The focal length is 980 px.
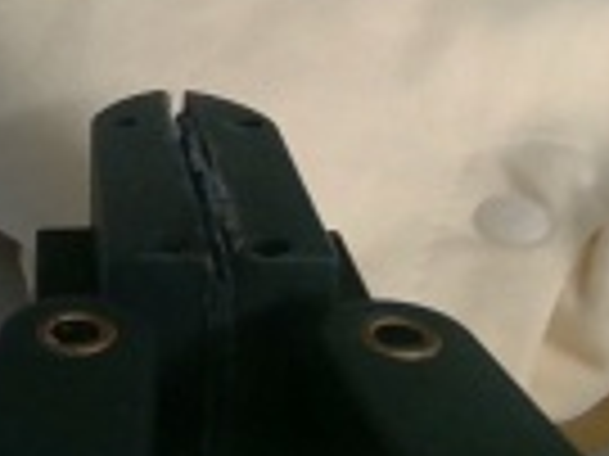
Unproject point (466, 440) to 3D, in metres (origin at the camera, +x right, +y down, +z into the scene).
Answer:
(0.009, 0.013, 0.066)

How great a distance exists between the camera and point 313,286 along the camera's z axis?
82 mm

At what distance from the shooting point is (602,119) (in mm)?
174

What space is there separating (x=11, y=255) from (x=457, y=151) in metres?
0.091

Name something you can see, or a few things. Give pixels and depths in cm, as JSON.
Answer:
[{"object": "cloth", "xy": [394, 24], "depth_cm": 15.7}]

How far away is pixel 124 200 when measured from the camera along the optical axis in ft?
0.283

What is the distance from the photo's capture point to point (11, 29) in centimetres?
13.8

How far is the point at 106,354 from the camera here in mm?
70

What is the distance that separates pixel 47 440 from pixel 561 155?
0.405 feet

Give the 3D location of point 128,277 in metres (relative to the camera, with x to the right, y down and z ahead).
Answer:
(-0.014, 0.004, 0.079)

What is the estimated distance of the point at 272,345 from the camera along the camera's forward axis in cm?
8.3

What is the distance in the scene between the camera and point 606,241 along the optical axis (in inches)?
6.42

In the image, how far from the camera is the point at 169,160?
93mm
